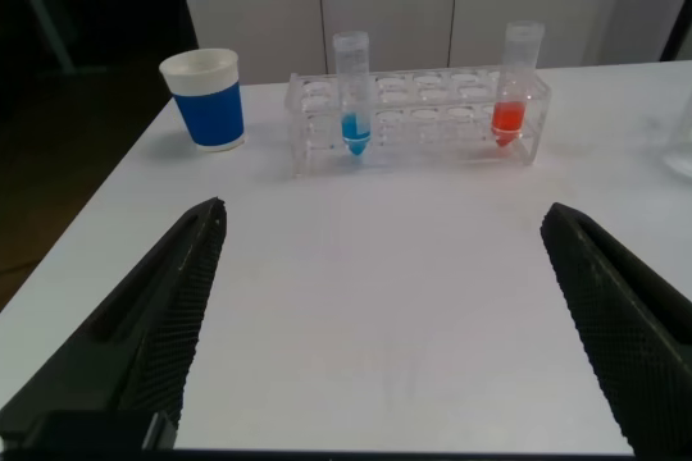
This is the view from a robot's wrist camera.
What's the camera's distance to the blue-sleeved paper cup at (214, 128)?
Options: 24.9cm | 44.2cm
44.2cm
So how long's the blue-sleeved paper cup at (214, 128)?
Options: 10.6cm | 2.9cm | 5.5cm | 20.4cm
10.6cm
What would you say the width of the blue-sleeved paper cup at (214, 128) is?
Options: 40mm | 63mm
63mm
